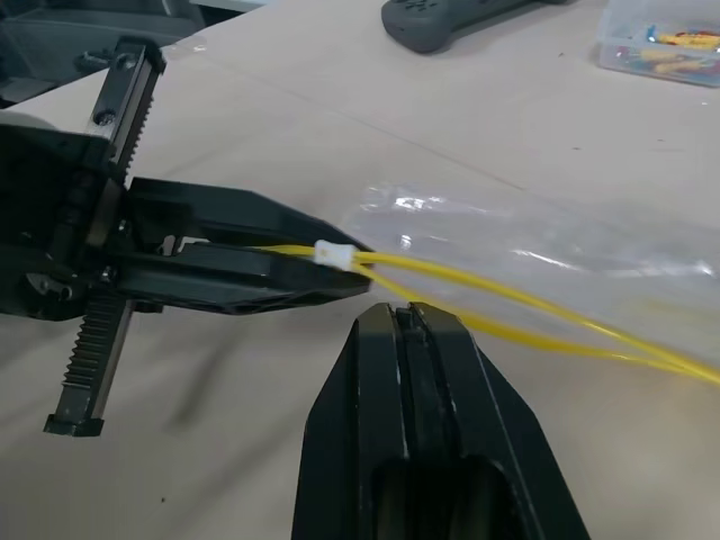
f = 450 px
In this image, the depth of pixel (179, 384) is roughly 200 mm.
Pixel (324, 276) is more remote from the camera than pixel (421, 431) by 72 mm.
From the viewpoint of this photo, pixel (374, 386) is 65 mm away.
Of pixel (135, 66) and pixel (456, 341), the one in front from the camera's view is pixel (456, 341).
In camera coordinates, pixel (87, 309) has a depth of 137 mm.
